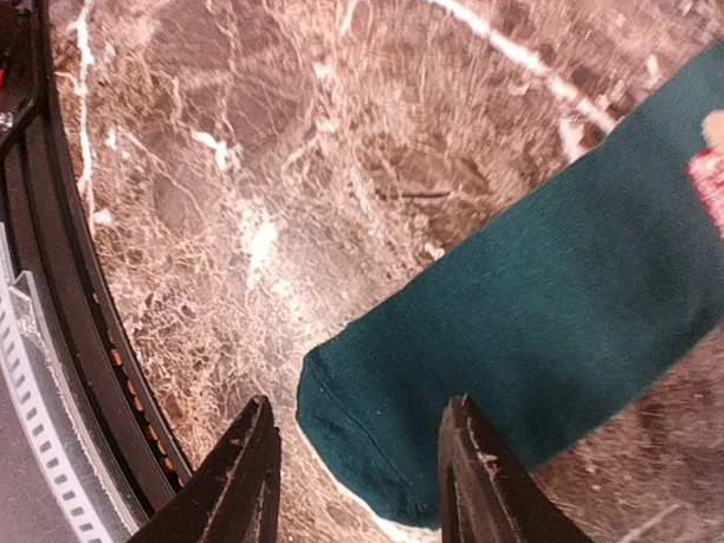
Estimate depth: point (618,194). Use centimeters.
Its depth is about 11.6 cm.
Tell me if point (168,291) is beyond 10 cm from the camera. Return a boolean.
true
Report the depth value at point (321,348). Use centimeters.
Approximately 14.3 cm.
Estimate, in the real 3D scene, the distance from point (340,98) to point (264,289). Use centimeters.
It comes to 7.9 cm.
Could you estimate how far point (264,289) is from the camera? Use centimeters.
Its depth is about 15.1 cm.
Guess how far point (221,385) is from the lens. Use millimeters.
About 154 mm from the camera.
